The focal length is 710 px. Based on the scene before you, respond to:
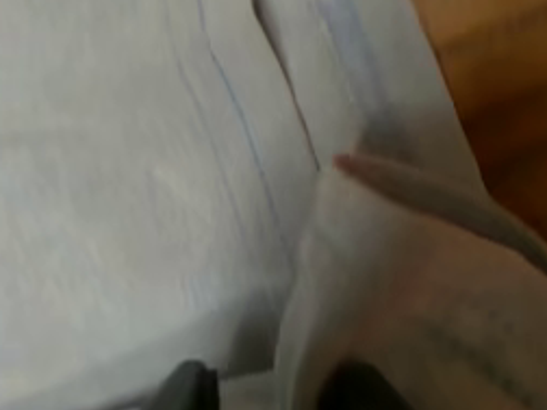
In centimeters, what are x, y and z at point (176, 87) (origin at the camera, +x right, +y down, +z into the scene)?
(-1.6, -2.0, 11.9)

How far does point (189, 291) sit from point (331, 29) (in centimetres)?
5.2

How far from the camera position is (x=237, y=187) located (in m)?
0.121

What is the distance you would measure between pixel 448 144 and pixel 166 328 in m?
0.059

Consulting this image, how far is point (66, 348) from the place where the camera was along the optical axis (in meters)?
0.132

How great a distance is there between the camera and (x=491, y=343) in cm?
11.0

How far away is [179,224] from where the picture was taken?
124mm

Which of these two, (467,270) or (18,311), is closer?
(467,270)

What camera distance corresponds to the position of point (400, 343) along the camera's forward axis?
0.363 ft

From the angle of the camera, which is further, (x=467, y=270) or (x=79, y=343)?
(x=79, y=343)

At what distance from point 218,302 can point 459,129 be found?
0.051 m

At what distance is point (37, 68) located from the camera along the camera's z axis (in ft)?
0.405

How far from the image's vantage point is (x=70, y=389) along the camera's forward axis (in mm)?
134

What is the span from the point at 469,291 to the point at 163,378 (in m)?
0.057

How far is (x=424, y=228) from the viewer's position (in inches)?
4.25

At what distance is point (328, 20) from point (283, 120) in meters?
0.018

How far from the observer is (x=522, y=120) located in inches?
4.33

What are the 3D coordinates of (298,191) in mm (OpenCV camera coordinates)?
(4, -2, 119)

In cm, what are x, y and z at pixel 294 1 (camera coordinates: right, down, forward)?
(0.3, -3.3, 11.3)

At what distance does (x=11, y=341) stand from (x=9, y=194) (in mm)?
28
